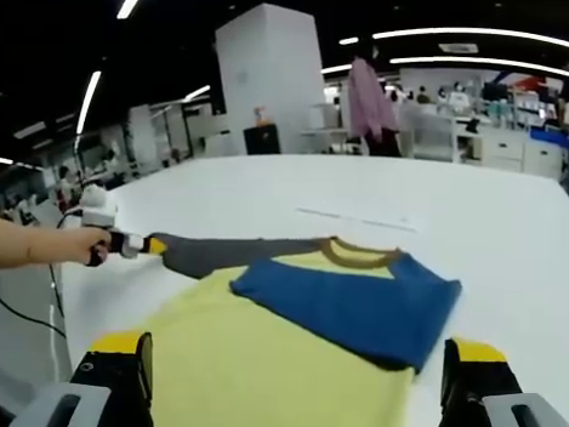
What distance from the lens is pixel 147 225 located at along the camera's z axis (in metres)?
0.723

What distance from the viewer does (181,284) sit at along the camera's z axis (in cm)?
40.3

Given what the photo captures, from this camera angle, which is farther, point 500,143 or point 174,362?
point 500,143

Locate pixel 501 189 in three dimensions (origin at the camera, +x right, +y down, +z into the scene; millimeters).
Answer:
(590, -69, 516)

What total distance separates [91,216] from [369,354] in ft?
1.479

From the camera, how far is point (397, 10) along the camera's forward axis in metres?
2.921

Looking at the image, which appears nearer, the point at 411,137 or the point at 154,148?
the point at 411,137

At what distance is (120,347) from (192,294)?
29.6 centimetres

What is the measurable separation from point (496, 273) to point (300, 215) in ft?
1.383

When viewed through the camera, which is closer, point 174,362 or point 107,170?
point 174,362

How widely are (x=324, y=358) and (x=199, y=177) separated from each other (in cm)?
112.3

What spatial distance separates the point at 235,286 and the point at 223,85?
11.784 feet

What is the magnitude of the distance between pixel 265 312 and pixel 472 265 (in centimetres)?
31.0

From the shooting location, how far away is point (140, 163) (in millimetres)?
4524

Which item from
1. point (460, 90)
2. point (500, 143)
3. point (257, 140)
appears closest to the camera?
point (500, 143)

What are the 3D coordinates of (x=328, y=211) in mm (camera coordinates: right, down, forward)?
(99, -4, 579)

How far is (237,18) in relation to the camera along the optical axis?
2.680 m

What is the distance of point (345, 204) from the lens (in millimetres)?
597

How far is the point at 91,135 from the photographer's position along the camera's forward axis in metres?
3.862

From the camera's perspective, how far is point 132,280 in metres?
0.434

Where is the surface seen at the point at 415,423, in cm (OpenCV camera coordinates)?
(10.9, 17.6, 14.0)

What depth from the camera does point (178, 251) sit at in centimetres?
50.9

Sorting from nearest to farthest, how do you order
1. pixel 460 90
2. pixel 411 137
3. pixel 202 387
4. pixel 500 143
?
1. pixel 202 387
2. pixel 500 143
3. pixel 411 137
4. pixel 460 90
